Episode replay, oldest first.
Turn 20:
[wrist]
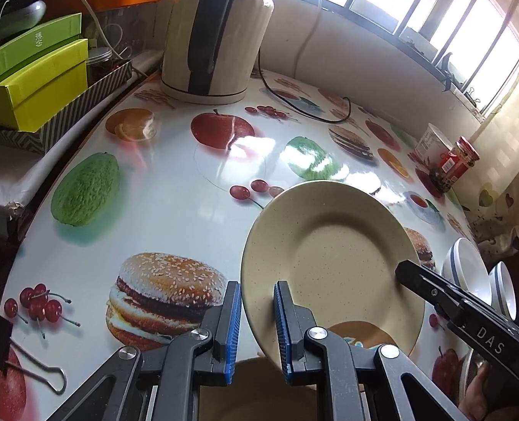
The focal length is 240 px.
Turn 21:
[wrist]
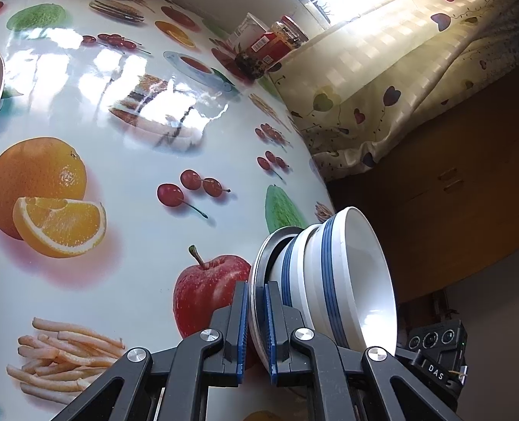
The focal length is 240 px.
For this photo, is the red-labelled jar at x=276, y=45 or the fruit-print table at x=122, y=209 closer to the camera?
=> the fruit-print table
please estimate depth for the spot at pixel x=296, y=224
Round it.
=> roughly 26 cm
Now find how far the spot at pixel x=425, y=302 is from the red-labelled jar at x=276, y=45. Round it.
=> roughly 132 cm
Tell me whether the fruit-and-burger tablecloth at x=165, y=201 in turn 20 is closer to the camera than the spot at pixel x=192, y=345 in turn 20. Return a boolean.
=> false
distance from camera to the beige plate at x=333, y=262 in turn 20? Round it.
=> roughly 15 cm
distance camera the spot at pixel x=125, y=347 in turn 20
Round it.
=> roughly 6 cm
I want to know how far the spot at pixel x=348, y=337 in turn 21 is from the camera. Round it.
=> roughly 9 cm
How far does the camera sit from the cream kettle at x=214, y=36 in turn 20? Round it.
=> roughly 19 cm
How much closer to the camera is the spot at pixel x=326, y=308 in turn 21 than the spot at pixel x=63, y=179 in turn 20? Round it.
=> 8 cm
